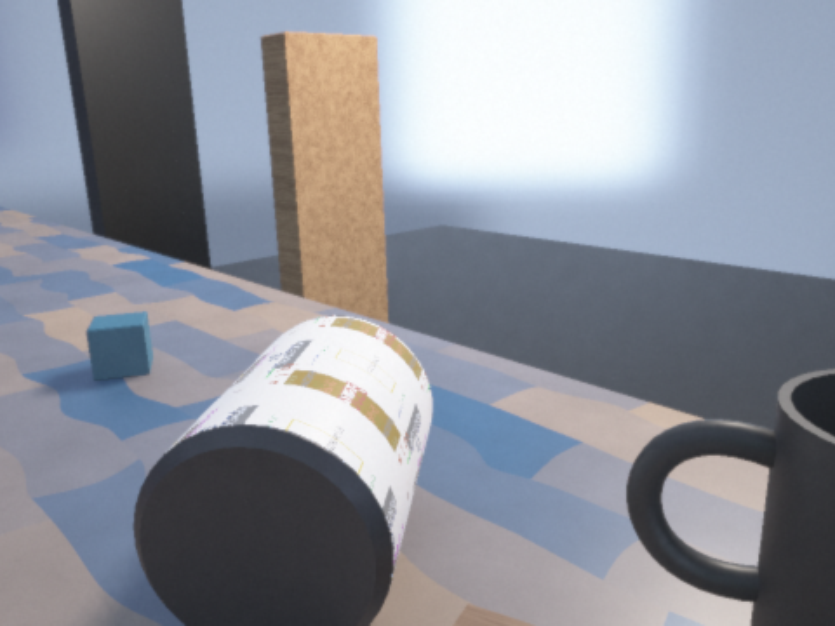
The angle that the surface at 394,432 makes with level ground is 60°.
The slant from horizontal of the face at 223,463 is 90°.
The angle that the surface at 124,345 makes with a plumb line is 0°.
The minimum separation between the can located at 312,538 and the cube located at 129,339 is 16.3 cm.
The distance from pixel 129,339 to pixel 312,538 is 28.1 cm.
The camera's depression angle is 16°.
